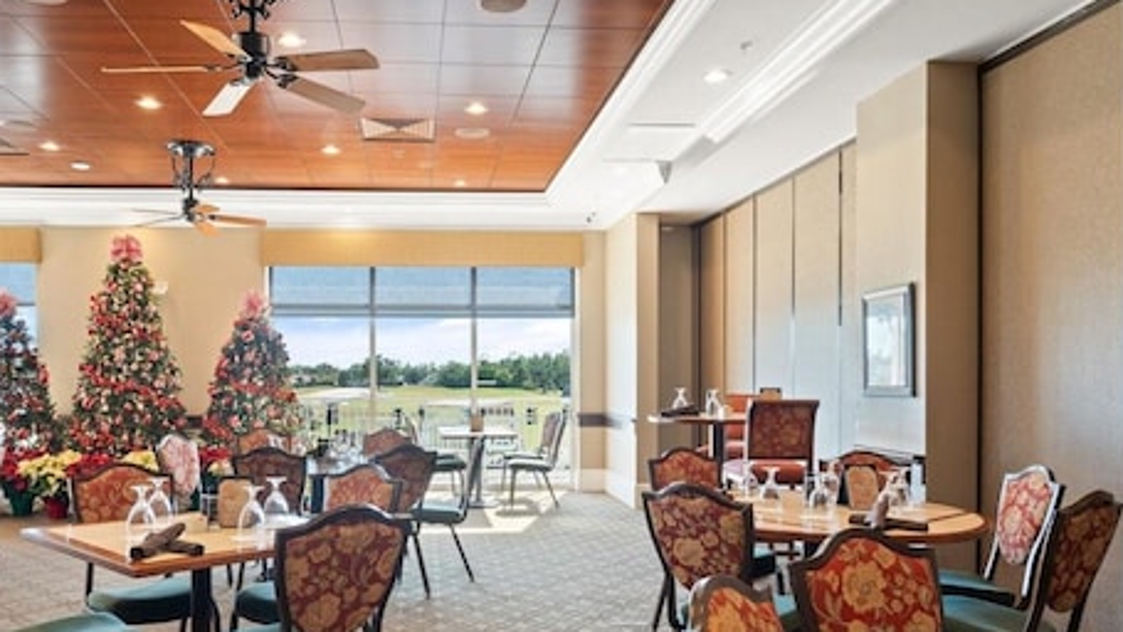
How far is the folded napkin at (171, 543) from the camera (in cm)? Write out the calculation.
Edges: (128, 552), (203, 546)
True span ≈ 26.6 cm
Span in pixels = √((203 − 128)² + (552 − 546)²) = 75 px
Focal length ≈ 880 px
Depth = focal length × true span / span in pixels = 880 × 26.6 / 75 = 312.1 cm
